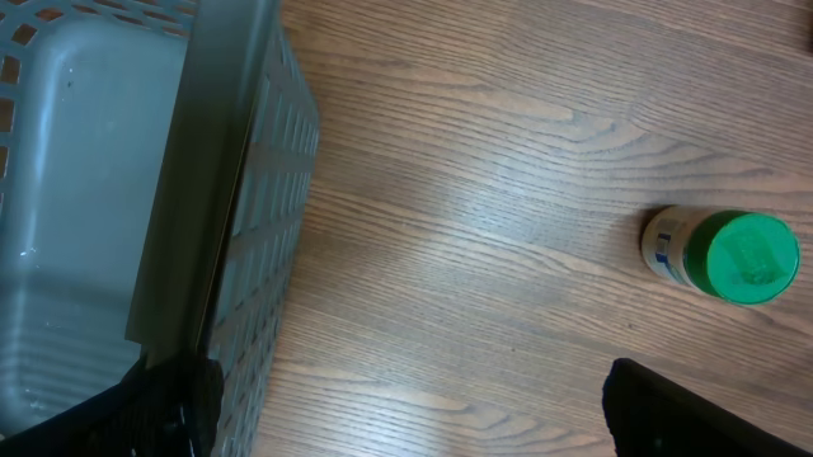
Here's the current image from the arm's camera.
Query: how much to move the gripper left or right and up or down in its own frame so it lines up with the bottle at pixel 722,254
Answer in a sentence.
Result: Move 8.6 inches to the right and 2.7 inches down.
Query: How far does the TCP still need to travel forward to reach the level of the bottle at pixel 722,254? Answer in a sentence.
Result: That'd be 7.0 inches.
